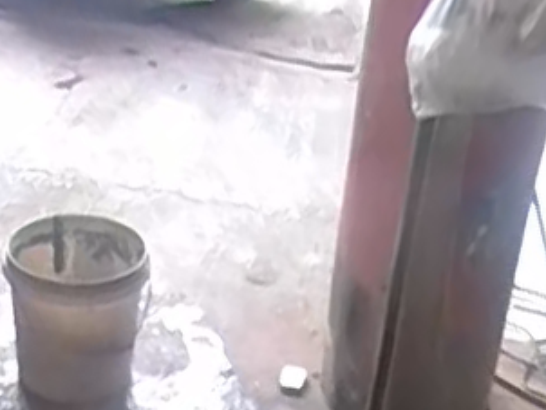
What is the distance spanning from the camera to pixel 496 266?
7.140 ft

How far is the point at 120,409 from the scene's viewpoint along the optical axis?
2.29m

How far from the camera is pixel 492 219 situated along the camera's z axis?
2135 millimetres

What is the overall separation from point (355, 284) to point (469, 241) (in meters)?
0.27

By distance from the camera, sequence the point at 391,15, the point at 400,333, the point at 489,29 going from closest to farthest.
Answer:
the point at 489,29, the point at 391,15, the point at 400,333

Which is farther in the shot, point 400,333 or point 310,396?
point 310,396

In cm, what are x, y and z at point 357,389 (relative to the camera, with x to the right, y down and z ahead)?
(18.4, 40.6, 229.1)

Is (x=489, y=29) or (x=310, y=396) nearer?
(x=489, y=29)

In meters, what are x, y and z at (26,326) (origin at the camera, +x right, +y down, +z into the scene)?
(-0.559, 0.275, 2.303)

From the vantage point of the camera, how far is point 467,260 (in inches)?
83.94

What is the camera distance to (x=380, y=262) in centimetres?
219.9

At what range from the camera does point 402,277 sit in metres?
2.17

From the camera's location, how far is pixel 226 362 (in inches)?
99.82

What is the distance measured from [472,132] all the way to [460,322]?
0.42 meters

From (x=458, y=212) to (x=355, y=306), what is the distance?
30.9cm

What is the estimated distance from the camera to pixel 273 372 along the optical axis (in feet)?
8.32

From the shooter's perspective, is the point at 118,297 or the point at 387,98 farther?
the point at 118,297

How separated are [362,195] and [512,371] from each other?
2.329 feet

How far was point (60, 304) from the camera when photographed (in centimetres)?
232.6

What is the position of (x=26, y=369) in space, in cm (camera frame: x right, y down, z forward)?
(-57.6, 38.5, 237.0)

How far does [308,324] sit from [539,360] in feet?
1.99

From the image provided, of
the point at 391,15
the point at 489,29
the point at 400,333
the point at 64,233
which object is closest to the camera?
the point at 489,29

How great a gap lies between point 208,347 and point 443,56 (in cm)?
112.8
